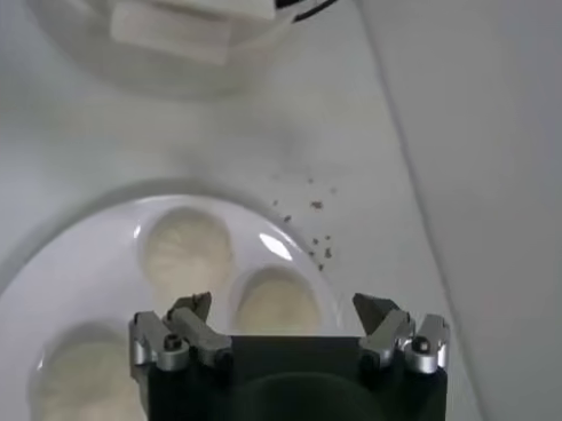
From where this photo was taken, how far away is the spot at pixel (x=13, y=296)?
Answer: ~27.3 centimetres.
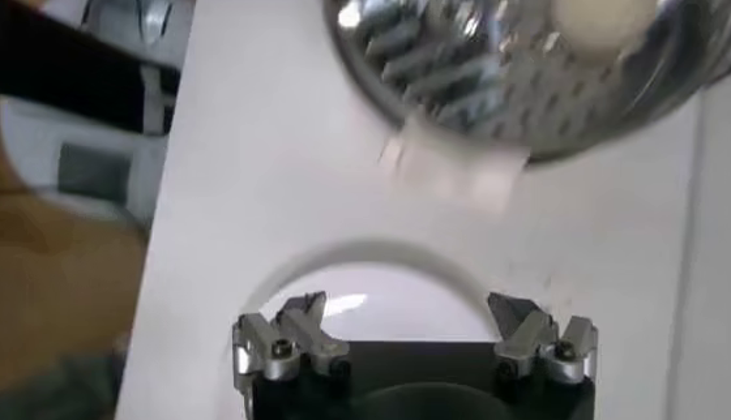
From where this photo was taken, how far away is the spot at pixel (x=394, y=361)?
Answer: ~15.9 centimetres.
